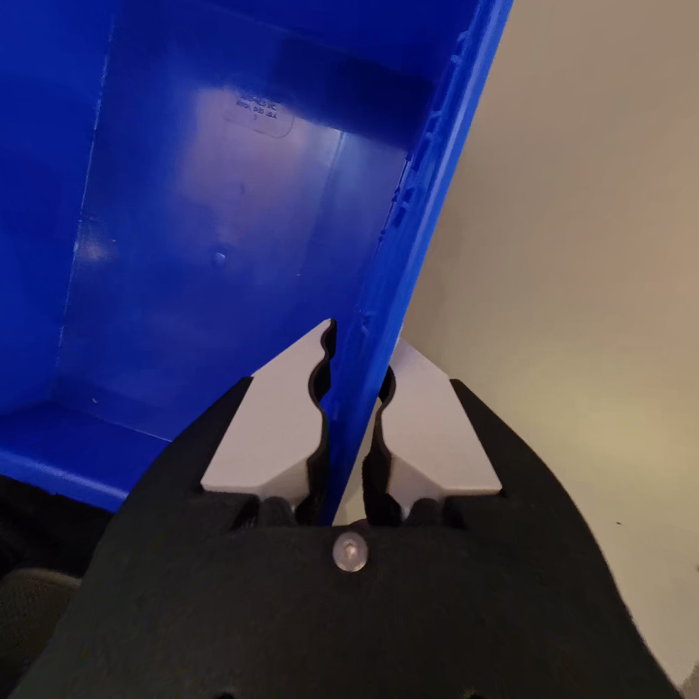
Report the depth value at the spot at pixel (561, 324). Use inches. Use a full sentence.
The camera is separated from the spot at pixel (561, 324) by 7.1in.

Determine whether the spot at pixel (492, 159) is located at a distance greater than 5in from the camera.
yes

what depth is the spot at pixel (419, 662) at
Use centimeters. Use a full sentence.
In this image, the depth of the spot at pixel (419, 662) is roughly 3.9cm.

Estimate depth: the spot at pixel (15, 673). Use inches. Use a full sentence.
The estimated depth of the spot at pixel (15, 673) from the camera is 6.4in.

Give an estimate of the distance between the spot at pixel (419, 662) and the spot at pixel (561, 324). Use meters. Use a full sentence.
The spot at pixel (561, 324) lies at a distance from the spot at pixel (419, 662) of about 0.194m.

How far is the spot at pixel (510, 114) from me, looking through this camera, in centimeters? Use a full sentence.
In this image, the depth of the spot at pixel (510, 114) is roughly 16.3cm.

